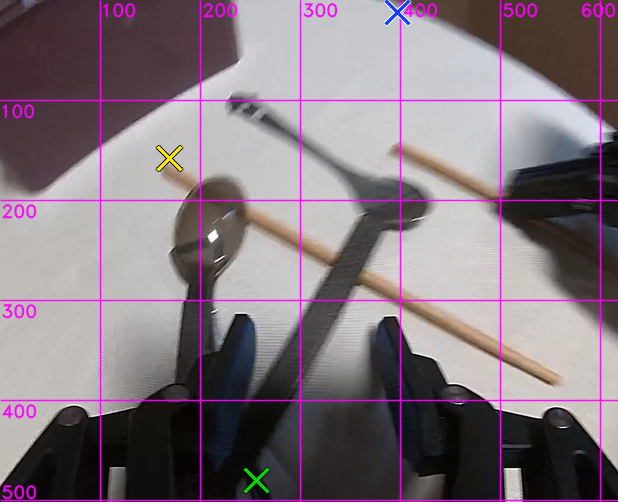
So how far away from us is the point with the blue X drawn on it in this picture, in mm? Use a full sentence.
From the viewpoint of this photo, the point with the blue X drawn on it is 276 millimeters away.
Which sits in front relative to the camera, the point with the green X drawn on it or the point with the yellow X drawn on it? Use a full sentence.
Between the point with the green X drawn on it and the point with the yellow X drawn on it, the one closer to the camera is the point with the green X drawn on it.
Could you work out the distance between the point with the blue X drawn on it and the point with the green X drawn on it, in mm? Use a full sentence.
The vector from the point with the blue X drawn on it to the point with the green X drawn on it has a length of 357 millimeters.
